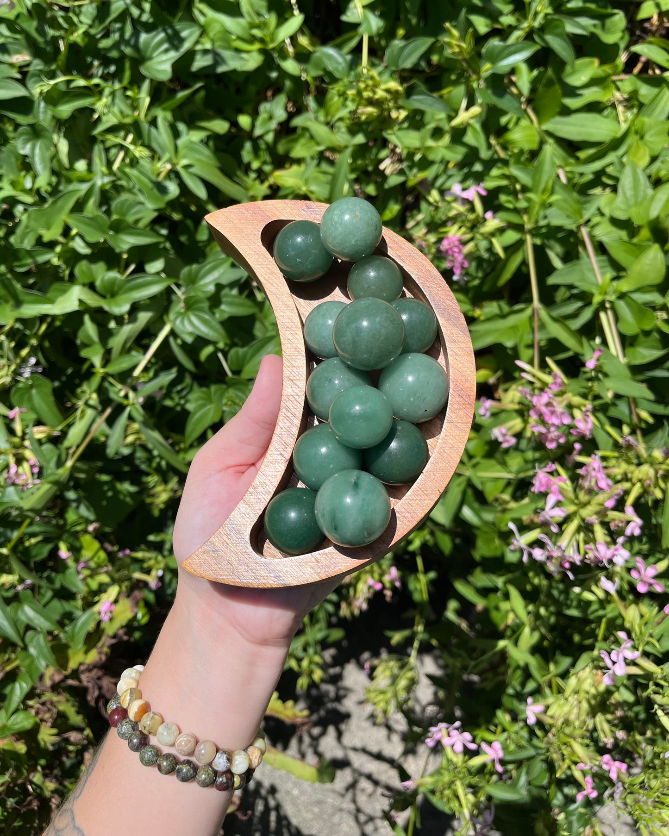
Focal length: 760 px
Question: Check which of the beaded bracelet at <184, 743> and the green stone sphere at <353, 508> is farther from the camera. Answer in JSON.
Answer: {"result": "beaded bracelet"}

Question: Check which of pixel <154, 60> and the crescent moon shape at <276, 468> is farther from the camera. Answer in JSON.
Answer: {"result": "pixel <154, 60>"}

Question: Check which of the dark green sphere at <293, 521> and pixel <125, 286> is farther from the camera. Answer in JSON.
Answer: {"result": "pixel <125, 286>"}

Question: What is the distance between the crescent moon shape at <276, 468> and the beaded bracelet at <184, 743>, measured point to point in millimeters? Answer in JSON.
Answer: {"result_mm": 126}

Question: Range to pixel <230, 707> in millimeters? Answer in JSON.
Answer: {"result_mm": 320}

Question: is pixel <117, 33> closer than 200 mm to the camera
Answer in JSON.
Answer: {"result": false}

